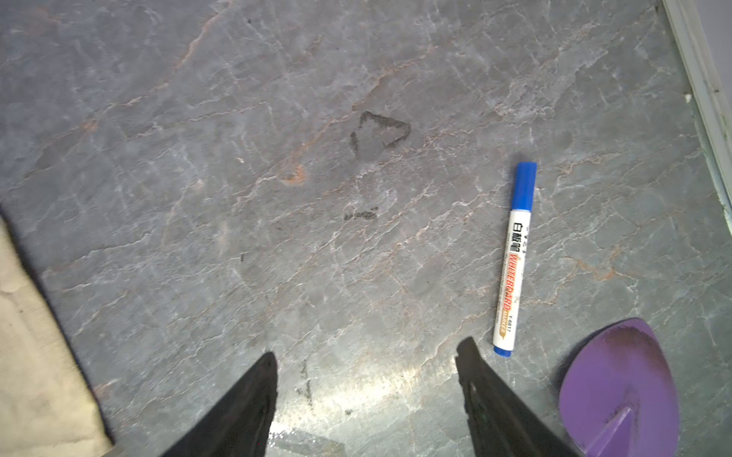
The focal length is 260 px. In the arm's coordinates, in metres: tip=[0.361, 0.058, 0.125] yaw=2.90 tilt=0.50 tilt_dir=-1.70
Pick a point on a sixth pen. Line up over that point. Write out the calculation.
Sixth pen: pixel (515, 261)
Going straight down, the gripper lands at: (375, 292)
Offset right in the image ≈ 0.103 m
Offset up in the image ≈ 0.024 m
Image right, in the arm's axes = (cos(yaw), sin(yaw)) = (cos(2.90), sin(2.90)) = (-0.971, 0.239)
Image up, in the arm's axes = (-sin(yaw), cos(yaw)) = (-0.239, -0.971)
Move = offset right × image right + offset up × image up = 0.103 × (-0.971, 0.239) + 0.024 × (-0.239, -0.971) = (-0.106, 0.001) m
Goal = tip + move = (0.361, 0.058) + (-0.106, 0.001) = (0.255, 0.059) m
Length of the move = √((-0.106)² + 0.001²) = 0.106 m
Lined up already (within 0.02 m)? 0.106 ≥ 0.02, so no
